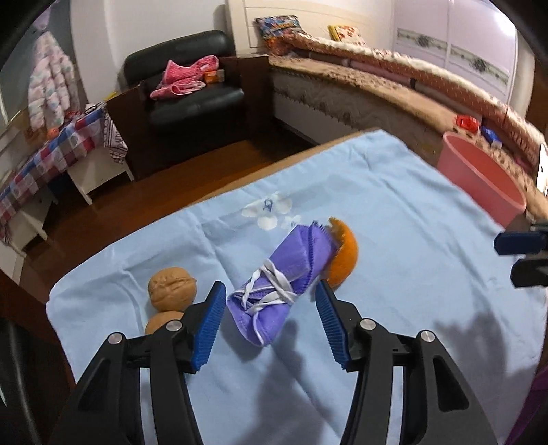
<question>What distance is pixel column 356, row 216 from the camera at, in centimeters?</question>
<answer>Approx. 19.7cm</answer>
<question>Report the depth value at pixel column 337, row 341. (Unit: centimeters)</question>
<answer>Approx. 7.7cm</answer>
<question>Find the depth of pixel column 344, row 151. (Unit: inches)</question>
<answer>Approx. 9.9in</answer>
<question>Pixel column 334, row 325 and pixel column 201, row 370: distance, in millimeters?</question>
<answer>Approx. 99mm</answer>
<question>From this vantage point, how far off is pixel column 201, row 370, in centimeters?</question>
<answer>Approx. 11.7cm</answer>
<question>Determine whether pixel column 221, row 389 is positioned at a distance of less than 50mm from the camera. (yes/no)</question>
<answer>No</answer>
